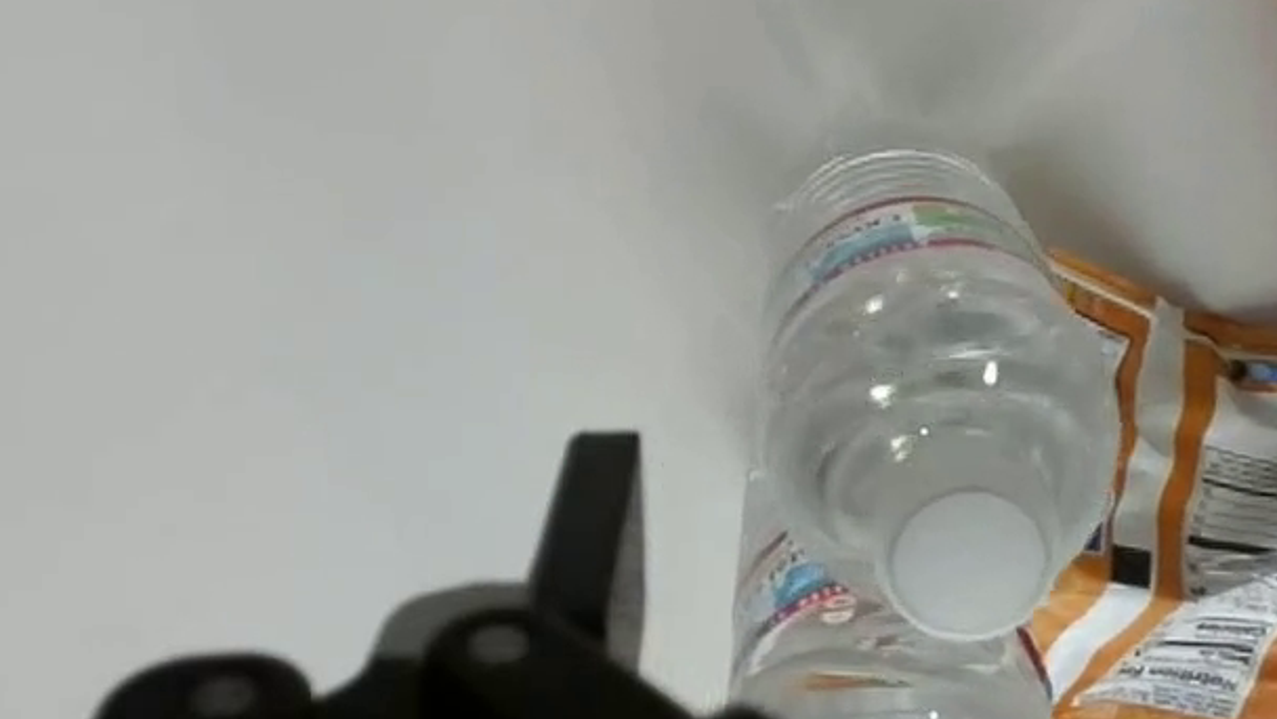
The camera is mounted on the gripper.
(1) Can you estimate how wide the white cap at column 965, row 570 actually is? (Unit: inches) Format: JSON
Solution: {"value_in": 0.9}
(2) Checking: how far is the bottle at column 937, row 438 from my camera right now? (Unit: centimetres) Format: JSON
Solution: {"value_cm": 23.5}
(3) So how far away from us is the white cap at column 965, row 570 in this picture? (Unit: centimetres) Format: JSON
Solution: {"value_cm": 23.0}
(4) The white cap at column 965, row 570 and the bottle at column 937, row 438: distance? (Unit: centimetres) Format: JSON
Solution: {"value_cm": 2.0}
